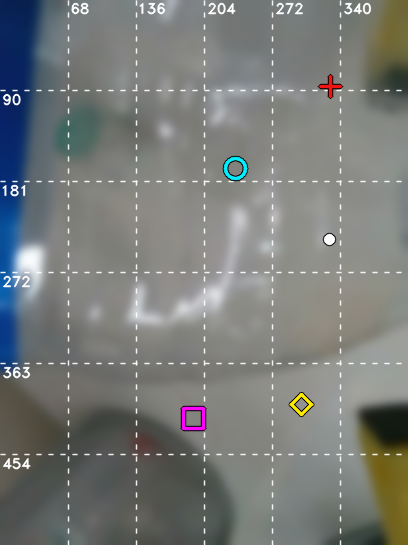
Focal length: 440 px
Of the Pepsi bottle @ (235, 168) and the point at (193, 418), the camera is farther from the point at (193, 418).
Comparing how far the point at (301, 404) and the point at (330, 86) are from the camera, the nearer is the point at (330, 86).
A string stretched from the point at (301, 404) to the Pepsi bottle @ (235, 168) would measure 19.9 centimeters.
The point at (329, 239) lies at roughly 27.2 centimeters from the camera.
